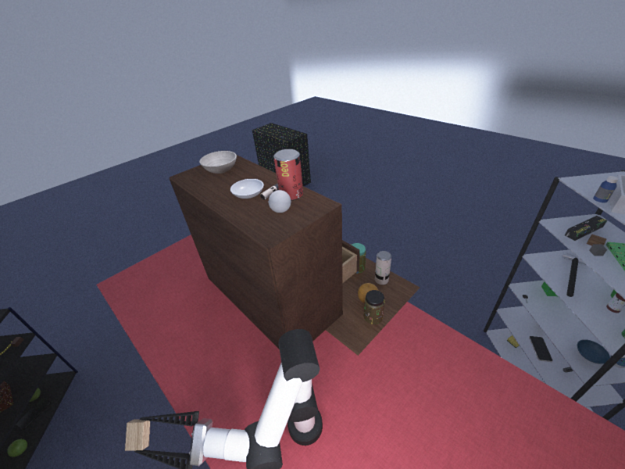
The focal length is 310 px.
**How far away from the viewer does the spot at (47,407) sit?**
183.6 centimeters

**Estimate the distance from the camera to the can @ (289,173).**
78.9 centimeters

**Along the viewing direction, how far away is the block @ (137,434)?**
64.5 centimeters

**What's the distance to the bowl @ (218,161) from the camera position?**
104.3 centimeters

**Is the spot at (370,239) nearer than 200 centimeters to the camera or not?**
no

